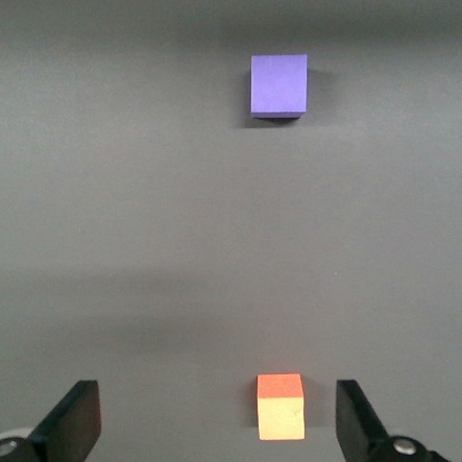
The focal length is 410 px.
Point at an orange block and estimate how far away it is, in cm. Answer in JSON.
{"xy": [278, 390], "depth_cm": 55.1}
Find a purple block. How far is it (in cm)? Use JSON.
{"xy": [278, 96], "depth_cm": 45.9}
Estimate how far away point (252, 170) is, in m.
0.53
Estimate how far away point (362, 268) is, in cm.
54.6
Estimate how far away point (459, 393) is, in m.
0.57
